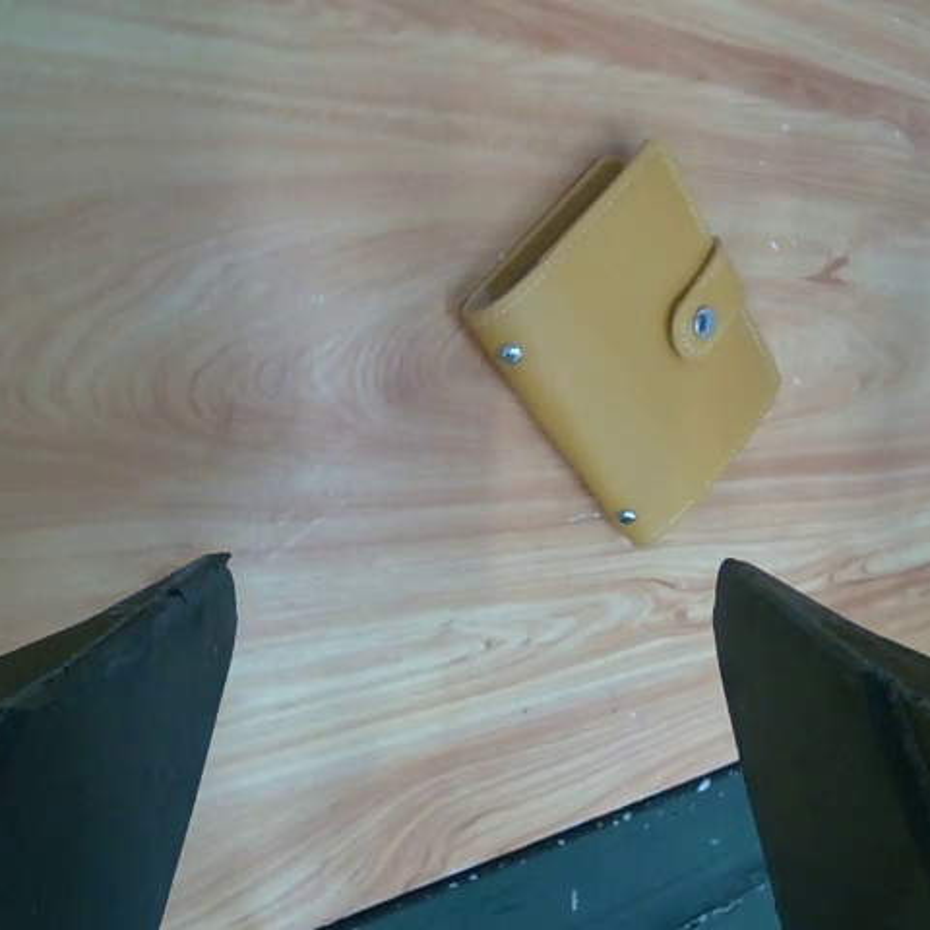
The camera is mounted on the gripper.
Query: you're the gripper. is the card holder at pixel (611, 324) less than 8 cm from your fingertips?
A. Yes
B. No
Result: B. No
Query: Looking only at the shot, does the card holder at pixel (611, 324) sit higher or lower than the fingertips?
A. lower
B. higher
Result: B. higher
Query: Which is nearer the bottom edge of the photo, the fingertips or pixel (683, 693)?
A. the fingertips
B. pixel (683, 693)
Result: B. pixel (683, 693)
